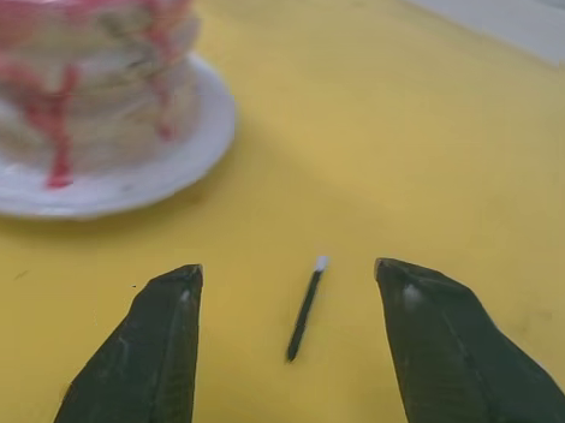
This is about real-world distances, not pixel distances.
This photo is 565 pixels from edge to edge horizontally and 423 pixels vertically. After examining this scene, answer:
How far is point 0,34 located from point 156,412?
112 mm

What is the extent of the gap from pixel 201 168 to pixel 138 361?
94mm

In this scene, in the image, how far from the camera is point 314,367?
126mm

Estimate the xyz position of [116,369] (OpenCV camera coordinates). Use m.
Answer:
(-0.023, 0.022, 0.062)

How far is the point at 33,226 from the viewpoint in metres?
0.15

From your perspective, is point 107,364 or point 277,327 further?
point 277,327

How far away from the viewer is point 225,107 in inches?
7.10

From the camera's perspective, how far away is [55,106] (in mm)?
133

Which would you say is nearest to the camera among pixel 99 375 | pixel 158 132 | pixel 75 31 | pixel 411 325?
pixel 99 375

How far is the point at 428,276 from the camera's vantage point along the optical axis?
85 mm

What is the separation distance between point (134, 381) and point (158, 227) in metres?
0.10

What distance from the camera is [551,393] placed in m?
0.06

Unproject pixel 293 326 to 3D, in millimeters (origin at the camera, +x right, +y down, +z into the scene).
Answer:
(3, 34, 138)

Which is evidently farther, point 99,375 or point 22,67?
point 22,67

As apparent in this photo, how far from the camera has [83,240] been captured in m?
0.15

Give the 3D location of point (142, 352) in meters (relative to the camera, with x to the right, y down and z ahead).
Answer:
(-0.020, 0.020, 0.065)

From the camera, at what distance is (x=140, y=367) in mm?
63

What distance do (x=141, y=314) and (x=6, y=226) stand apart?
0.10m

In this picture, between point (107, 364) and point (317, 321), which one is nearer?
point (107, 364)

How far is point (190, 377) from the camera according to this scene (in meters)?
0.08

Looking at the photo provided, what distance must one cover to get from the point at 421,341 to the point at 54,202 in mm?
113

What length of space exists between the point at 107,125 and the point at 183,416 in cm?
9.2

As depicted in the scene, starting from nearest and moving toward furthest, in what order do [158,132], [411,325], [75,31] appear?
[411,325]
[75,31]
[158,132]
